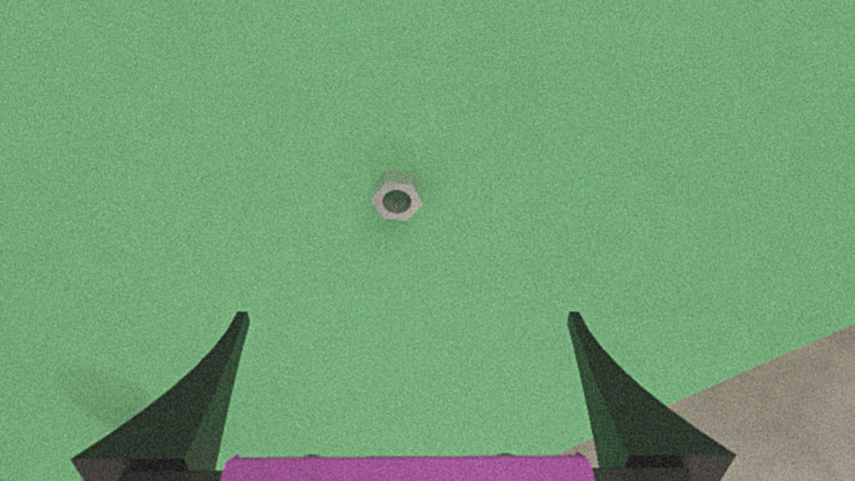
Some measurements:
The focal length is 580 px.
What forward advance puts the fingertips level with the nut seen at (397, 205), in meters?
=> 0.068 meters
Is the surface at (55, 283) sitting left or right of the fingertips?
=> left
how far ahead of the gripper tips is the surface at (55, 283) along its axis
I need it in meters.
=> 0.075 meters
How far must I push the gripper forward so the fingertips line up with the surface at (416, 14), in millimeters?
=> 69 millimeters
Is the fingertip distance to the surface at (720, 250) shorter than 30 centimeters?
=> yes
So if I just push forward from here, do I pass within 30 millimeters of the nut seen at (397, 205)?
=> yes
